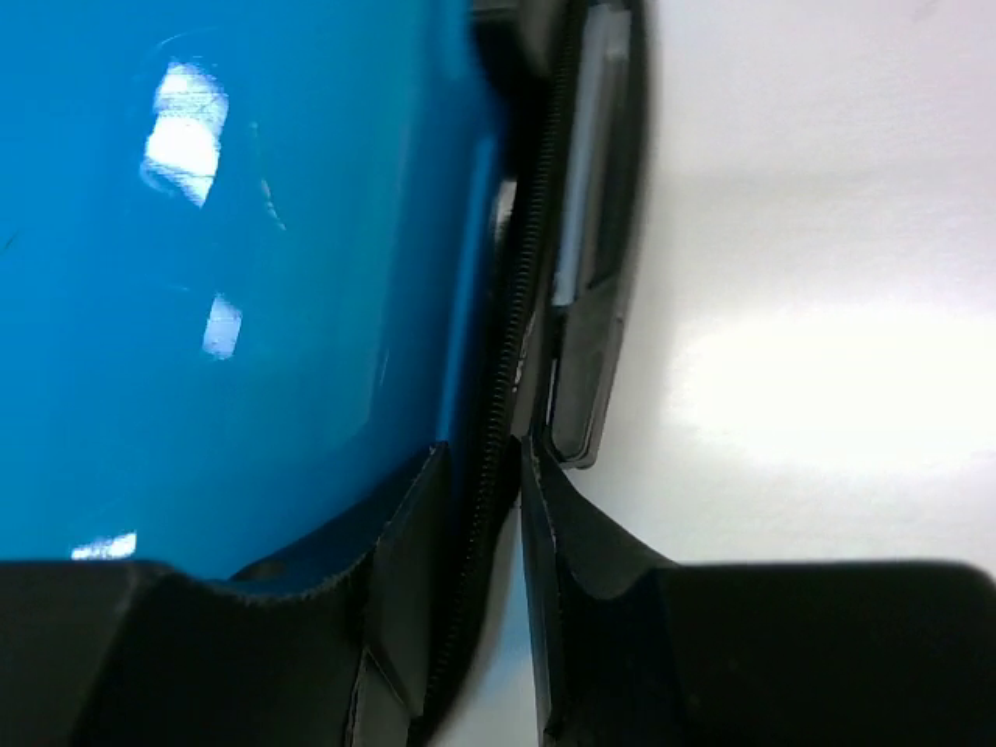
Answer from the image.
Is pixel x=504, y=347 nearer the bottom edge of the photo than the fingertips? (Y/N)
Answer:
N
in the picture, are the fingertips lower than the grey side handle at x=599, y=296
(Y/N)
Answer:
Y
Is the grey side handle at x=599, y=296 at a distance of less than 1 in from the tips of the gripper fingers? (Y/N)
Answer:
N
